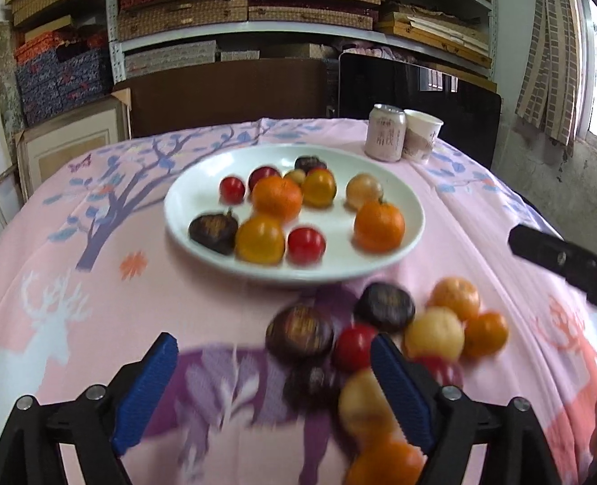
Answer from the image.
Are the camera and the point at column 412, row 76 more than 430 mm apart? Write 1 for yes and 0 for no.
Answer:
1
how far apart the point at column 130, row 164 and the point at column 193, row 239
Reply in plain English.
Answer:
The vector from the point at column 130, row 164 to the point at column 193, row 239 has a length of 293 mm.
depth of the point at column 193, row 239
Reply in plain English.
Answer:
The depth of the point at column 193, row 239 is 204 mm.
